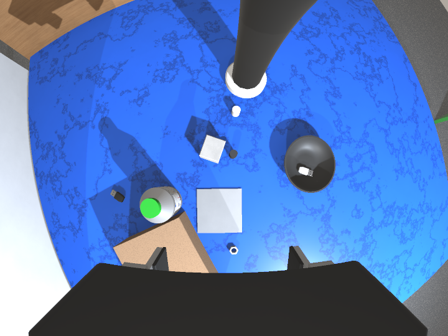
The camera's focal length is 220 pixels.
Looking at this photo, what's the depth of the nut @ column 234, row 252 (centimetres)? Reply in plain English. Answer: Roughly 42.5 cm from the viewpoint.
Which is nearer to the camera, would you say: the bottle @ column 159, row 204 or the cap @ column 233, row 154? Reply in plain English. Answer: The bottle is the nearer one.
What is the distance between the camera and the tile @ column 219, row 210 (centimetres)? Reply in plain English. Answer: Maybe 43.2 cm.
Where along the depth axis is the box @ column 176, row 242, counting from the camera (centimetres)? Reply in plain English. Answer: Looks like 35.0 cm.
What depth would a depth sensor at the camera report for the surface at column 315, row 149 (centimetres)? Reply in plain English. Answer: Approximately 44.2 cm.
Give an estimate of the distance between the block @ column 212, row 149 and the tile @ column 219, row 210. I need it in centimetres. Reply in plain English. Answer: approx 12.5 cm
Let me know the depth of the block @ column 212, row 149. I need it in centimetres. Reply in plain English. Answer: The depth is 40.3 cm.
